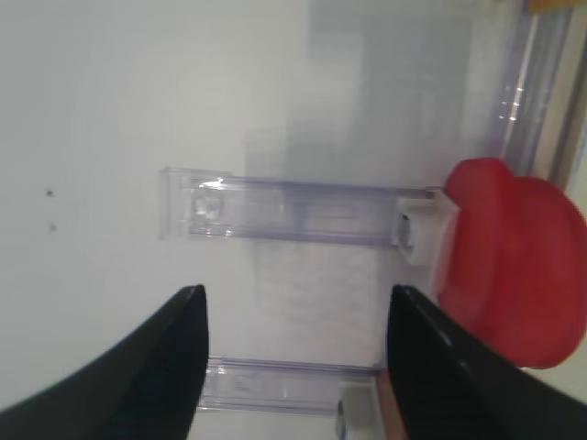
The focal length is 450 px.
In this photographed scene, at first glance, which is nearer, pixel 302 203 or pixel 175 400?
pixel 175 400

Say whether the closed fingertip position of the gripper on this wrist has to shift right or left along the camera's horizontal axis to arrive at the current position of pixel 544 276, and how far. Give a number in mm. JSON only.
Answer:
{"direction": "right", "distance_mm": 93}

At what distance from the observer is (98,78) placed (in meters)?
0.232

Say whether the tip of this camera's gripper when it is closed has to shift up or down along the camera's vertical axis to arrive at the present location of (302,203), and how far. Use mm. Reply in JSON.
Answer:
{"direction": "up", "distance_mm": 26}

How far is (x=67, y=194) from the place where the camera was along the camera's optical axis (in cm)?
25.0

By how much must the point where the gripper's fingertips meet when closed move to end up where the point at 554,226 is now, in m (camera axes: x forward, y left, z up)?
(0.051, -0.097, 0.018)

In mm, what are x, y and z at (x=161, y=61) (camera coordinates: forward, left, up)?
(229, 67, 70)

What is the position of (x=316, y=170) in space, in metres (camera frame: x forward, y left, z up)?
(0.242, -0.012, 0.015)

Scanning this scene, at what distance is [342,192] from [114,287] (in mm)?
145

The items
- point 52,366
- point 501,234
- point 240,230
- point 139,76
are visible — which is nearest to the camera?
point 501,234

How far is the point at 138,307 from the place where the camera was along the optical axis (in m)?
0.269

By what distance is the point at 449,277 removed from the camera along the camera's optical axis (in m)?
0.206

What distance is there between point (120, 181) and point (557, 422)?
231 millimetres

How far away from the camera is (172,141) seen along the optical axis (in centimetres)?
24.0

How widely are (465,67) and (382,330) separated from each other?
154mm

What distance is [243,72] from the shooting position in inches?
9.01

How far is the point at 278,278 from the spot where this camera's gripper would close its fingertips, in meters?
0.142

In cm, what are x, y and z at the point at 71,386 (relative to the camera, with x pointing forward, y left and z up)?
(7.2, 3.5, -3.0)

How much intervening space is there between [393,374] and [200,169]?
162mm

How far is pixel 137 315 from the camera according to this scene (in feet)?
0.886

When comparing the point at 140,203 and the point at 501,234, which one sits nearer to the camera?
the point at 501,234

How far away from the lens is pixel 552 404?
0.219ft

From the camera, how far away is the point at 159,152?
242 mm

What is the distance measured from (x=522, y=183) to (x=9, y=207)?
0.260 metres

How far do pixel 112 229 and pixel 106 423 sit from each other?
209mm

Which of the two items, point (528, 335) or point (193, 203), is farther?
point (193, 203)

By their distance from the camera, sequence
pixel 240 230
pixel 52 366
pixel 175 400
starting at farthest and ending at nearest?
pixel 52 366
pixel 240 230
pixel 175 400
